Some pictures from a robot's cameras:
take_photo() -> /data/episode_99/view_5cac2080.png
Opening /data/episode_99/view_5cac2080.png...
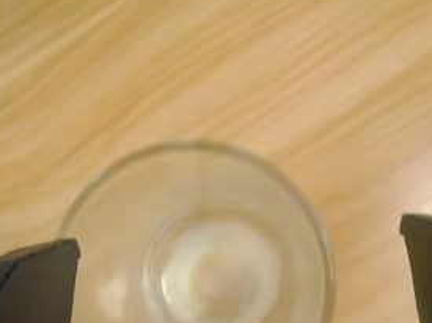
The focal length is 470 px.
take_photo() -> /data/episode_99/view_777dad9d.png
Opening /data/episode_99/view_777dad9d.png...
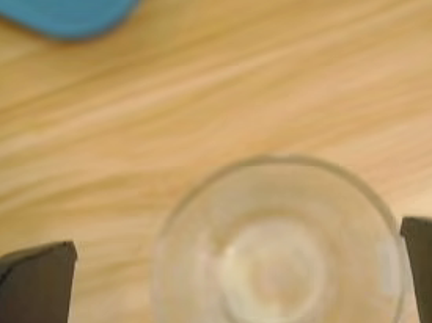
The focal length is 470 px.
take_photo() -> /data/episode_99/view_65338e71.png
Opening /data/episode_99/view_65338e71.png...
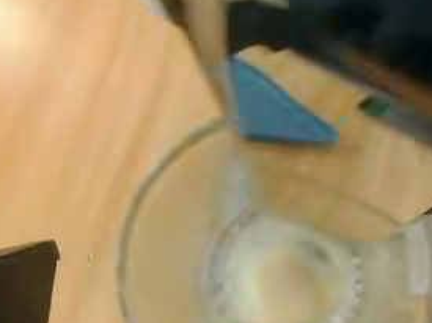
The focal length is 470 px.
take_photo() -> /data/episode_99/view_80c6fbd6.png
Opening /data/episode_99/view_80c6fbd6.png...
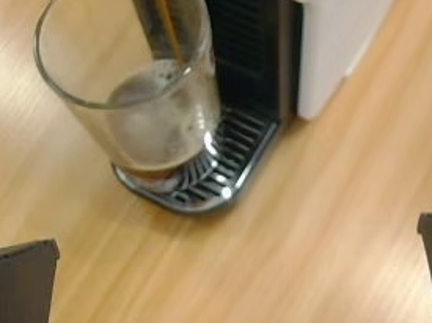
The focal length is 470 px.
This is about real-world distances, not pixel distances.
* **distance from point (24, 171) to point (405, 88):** 0.25 m.
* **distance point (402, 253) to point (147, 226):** 0.15 m.
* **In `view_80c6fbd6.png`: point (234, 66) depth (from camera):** 0.26 m.
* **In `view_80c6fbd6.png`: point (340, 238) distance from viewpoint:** 0.26 m.
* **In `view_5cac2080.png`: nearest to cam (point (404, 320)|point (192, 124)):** Point (404, 320).
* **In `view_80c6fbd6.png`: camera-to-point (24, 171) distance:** 0.31 m.
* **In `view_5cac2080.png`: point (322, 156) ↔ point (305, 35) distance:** 0.05 m.
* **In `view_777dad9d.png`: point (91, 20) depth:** 0.23 m.
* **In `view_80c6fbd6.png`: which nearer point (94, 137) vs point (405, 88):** Point (94, 137).
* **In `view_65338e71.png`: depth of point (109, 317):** 0.21 m.
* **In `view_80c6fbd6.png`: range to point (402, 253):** 0.25 m.
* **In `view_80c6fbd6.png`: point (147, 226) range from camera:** 0.28 m.
